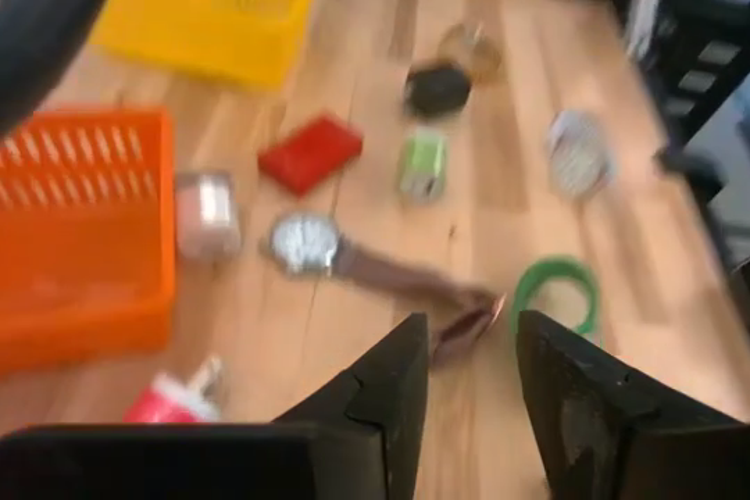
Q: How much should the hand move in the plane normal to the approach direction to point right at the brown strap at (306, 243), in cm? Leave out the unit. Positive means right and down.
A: (-8.4, 2.5)
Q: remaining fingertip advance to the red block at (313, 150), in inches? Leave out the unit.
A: 7.5
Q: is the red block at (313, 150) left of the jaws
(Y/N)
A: Y
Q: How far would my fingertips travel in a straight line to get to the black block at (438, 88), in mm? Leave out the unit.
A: 256
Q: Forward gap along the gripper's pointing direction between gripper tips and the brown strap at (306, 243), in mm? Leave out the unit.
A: 143
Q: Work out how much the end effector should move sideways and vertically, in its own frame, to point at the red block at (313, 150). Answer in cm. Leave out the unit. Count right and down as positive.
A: (-8.8, -2.0)
